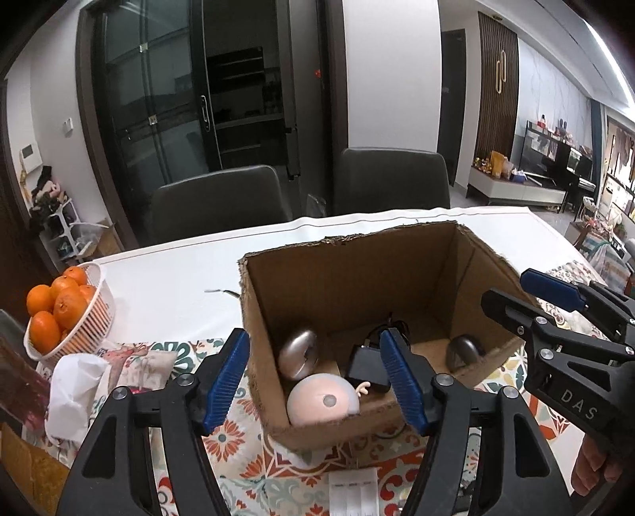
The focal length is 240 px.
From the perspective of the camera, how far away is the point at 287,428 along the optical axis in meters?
0.101

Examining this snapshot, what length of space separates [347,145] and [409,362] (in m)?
1.328

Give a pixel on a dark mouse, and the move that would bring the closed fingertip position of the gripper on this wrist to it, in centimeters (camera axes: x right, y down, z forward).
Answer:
(462, 351), offset (16.2, 5.5, 9.0)

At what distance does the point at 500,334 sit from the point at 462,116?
3039mm

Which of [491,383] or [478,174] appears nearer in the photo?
[491,383]

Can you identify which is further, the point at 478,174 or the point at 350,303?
the point at 478,174

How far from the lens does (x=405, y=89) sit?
3.300 feet

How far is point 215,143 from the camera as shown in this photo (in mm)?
1146

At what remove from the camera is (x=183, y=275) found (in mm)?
425

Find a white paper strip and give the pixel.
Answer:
(353, 492)

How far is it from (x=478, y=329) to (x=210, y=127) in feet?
4.646

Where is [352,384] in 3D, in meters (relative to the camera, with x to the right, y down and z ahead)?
(0.042, 0.126, 0.246)

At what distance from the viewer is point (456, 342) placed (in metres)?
0.234

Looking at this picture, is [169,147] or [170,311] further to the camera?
[169,147]

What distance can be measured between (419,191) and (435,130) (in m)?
0.875

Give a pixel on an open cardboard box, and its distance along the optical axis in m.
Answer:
(330, 262), 0.225 m

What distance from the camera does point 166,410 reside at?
5.7 cm

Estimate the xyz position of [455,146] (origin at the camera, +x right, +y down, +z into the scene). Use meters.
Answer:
(1.734, -1.516, 2.357)

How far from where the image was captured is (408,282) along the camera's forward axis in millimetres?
275

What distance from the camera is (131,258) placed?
0.483 metres
